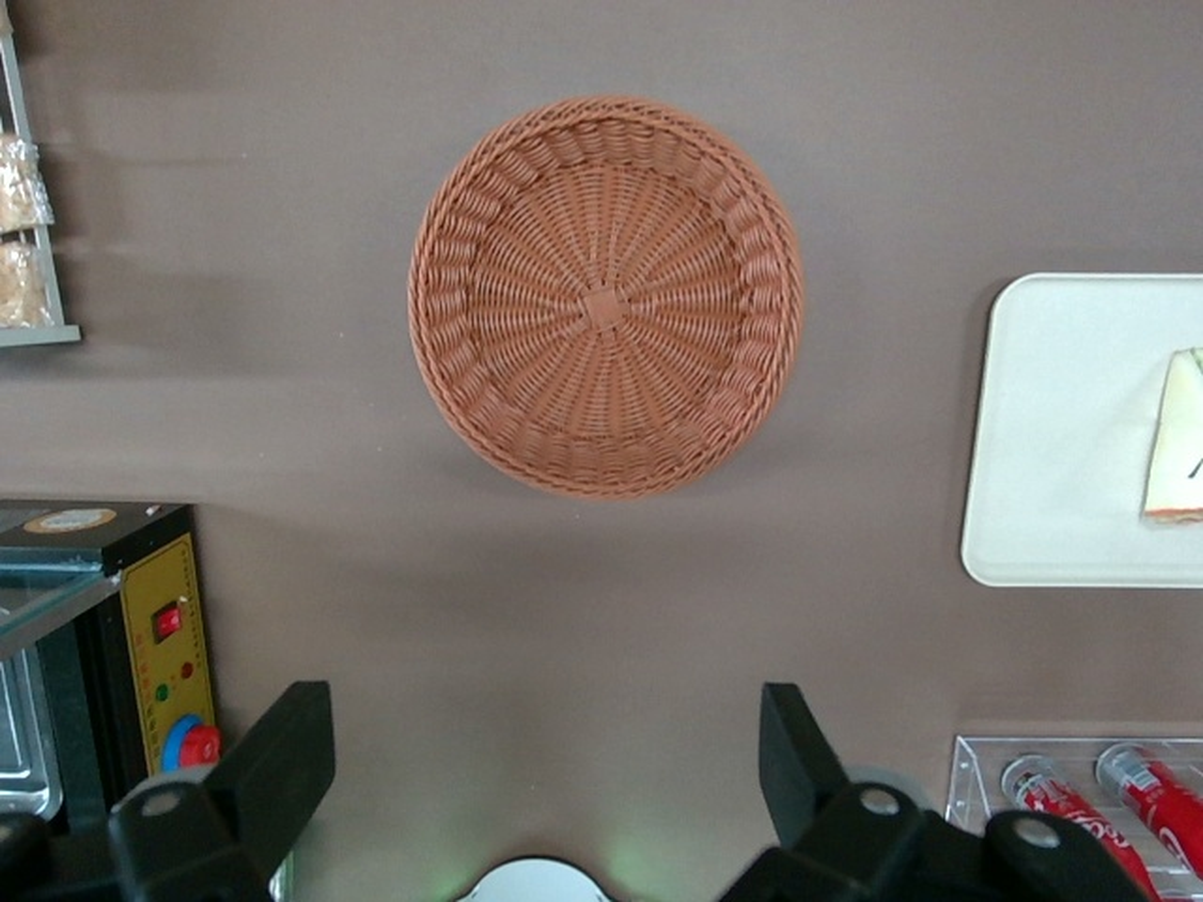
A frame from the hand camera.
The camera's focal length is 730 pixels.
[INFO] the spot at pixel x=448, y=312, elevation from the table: 20 mm
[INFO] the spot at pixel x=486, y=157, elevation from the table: 44 mm
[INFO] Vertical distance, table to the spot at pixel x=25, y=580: 129 mm
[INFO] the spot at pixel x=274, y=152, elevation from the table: 0 mm
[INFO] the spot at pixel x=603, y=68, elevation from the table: 0 mm
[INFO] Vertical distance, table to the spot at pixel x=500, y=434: 30 mm
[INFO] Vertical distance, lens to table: 604 mm
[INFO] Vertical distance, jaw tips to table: 458 mm
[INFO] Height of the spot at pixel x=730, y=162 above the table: 49 mm
